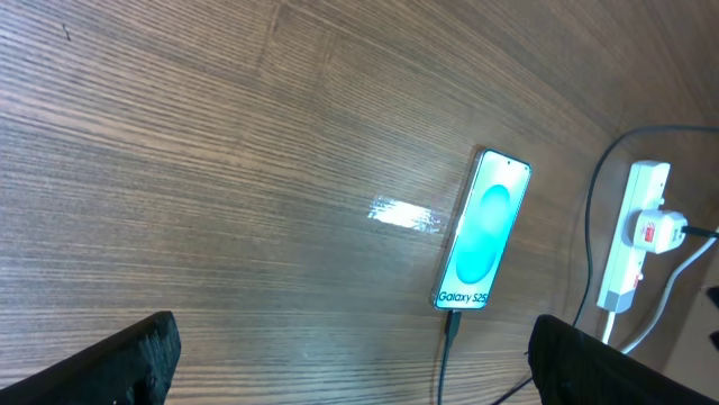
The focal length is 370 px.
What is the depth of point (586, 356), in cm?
7.3
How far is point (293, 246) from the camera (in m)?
0.242
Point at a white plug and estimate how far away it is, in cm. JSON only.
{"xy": [657, 237], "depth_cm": 42.8}
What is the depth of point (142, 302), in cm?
20.2
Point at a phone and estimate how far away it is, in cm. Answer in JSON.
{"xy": [500, 173], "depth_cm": 31.5}
